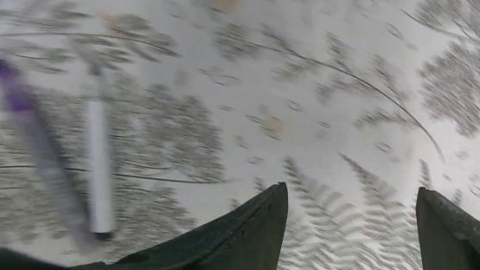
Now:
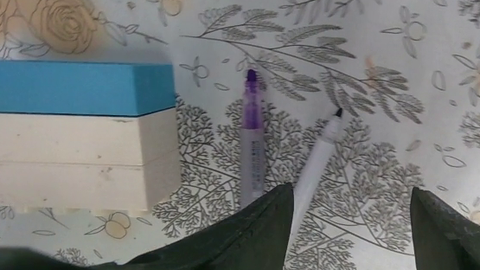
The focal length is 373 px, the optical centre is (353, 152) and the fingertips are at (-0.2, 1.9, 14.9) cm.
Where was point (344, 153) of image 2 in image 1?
[121, 107]
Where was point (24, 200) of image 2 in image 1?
out of view
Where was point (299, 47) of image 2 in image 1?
[32, 23]
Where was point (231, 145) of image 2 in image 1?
[18, 137]
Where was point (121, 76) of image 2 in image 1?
out of view
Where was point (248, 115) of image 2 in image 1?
[12, 102]
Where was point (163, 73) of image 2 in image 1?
out of view
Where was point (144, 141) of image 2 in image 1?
out of view
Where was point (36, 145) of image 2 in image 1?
out of view
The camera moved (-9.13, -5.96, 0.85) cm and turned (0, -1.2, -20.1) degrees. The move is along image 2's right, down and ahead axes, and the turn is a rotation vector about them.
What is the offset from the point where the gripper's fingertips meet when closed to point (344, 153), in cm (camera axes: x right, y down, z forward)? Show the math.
In image 1: (121, 107)
Lens distortion: small
With the camera's turn undone = (121, 107) rotated by (0, 1.2, 20.1) degrees = (161, 33)
Disparity in x = 161 − 344 = -183 px
Pixels from centre = 161 − 353 = -192 px
Depth = (focal length × move right − pixels from centre × move ahead) / disparity = (373 × (-9.13) − (-192) × 0.85) / (-183) = (-3405.49 − (-163.2)) / (-183) = -3242.29 / (-183) = 17.7 cm
Right of the camera = (x − centre x) × depth / focal length = (344 − 353) × 17.7 / 373 = -0.4 cm
Down from the camera = (y − centre y) × depth / focal length = (153 − 152) × 17.7 / 373 = 0.0 cm
From the fingertips = (right, down, depth) − fingertips = (-0.4, 0.0, 17.7) − (-0.2, 1.9, 14.9) = (-0.2, -1.9, 2.8) cm
Between the fingers? no
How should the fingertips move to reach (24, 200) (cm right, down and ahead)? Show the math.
In image 1: out of view, so can't triangulate
Depth ≈ 14.9 cm
Right of the camera ≈ -13.3 cm
Down from the camera ≈ 2.0 cm
From the fingertips = (right, down, depth) − fingertips = (-13.3, 2.0, 14.9) − (-0.2, 1.9, 14.9) = (-13.1, 0.1, 0.0) cm
Between the fingers? no
